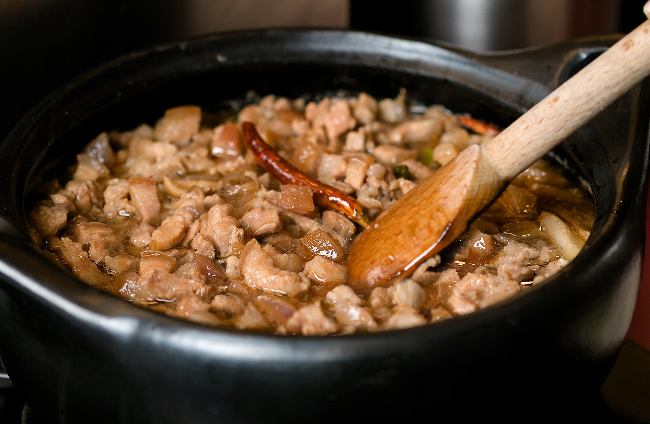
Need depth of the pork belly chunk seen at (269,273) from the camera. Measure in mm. 265
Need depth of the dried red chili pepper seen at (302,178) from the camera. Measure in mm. 305
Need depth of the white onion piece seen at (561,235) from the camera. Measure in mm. 285
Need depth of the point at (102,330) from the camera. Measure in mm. 217
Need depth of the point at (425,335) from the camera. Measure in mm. 211
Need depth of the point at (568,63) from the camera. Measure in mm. 321
